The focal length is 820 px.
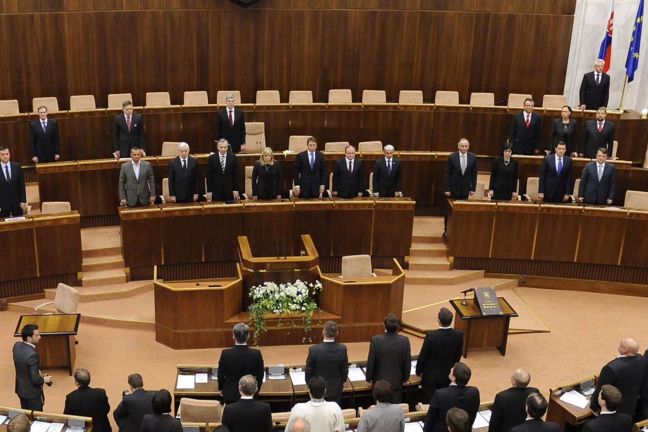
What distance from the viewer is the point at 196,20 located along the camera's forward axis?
13.6m

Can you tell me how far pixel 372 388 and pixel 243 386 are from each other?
1295mm

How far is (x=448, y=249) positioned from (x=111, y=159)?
4955mm

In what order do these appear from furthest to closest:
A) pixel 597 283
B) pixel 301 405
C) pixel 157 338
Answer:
pixel 597 283 > pixel 157 338 > pixel 301 405

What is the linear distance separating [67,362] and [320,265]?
3600 millimetres

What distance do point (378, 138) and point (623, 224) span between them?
3774 mm

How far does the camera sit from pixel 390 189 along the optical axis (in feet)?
36.7

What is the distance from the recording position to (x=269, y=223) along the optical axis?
1052 centimetres

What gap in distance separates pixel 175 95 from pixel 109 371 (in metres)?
6.33

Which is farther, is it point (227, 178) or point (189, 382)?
point (227, 178)

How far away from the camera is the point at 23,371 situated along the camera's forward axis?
7.06 meters

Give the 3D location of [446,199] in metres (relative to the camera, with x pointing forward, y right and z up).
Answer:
(11.73, 1.70, 0.23)

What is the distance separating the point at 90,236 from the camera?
11212 mm

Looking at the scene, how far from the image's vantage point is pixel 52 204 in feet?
33.4

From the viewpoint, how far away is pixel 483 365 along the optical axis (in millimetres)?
9234

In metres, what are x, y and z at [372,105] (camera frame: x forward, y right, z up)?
(12.85, 0.73, 1.70)

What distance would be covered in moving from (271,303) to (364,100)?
17.9 feet

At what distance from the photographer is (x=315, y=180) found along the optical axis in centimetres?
1100

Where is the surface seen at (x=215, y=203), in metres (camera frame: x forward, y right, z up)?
(10.47, -1.39, 0.16)

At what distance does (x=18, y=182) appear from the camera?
10119 millimetres

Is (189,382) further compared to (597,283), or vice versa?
(597,283)

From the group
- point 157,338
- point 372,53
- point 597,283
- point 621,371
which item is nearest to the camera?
point 621,371
